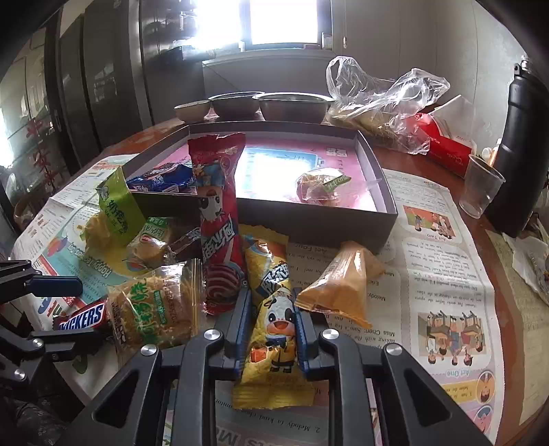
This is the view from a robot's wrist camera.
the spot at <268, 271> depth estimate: 11.4 centimeters
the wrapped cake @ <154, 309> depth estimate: 9.2 centimeters
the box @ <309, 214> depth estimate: 13.9 centimeters
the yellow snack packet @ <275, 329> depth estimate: 9.0 centimeters
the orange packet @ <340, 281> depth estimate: 10.0 centimeters
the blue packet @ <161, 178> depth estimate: 18.0 centimeters
